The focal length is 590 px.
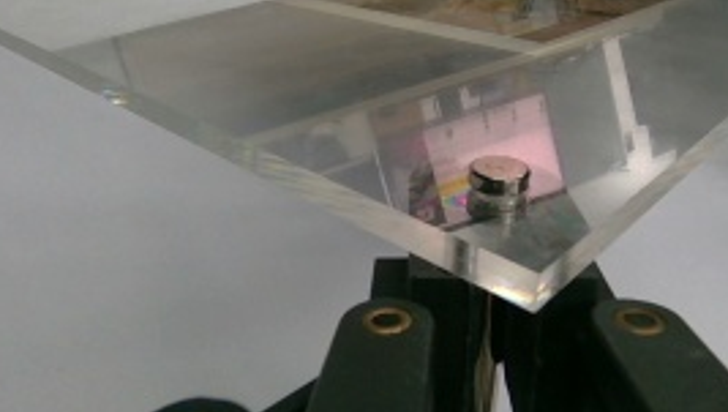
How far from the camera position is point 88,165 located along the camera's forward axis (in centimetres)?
19.0

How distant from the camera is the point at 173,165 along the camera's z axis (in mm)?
199

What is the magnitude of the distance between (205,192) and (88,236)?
0.04 m

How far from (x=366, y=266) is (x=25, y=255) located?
0.09 metres

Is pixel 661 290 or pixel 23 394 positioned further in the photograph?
pixel 661 290

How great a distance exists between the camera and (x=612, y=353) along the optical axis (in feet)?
0.21

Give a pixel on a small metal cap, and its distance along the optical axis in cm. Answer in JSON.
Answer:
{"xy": [497, 181], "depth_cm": 8.0}

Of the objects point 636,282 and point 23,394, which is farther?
point 636,282

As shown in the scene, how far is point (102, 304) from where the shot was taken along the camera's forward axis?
159 millimetres

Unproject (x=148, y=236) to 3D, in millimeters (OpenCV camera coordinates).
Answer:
(-61, 9, 177)

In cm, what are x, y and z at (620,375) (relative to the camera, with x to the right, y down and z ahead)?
(2.8, 1.9, 6.3)

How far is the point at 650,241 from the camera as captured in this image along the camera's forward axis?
23.8 centimetres

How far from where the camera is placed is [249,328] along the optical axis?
6.48 inches

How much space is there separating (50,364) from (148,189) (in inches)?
2.40

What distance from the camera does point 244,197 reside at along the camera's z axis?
197 mm

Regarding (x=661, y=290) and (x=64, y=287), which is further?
(x=661, y=290)

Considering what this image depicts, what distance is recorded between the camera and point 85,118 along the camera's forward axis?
0.667 ft

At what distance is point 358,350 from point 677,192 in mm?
252
